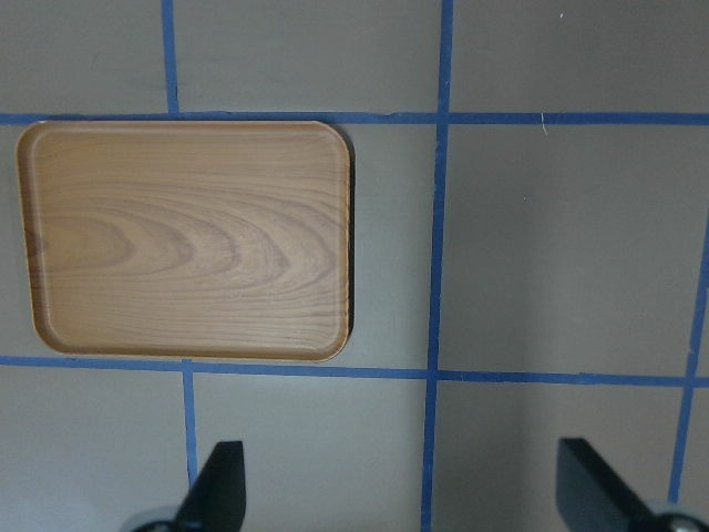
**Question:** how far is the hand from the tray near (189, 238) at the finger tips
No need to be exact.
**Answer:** I'd put it at 38 cm.

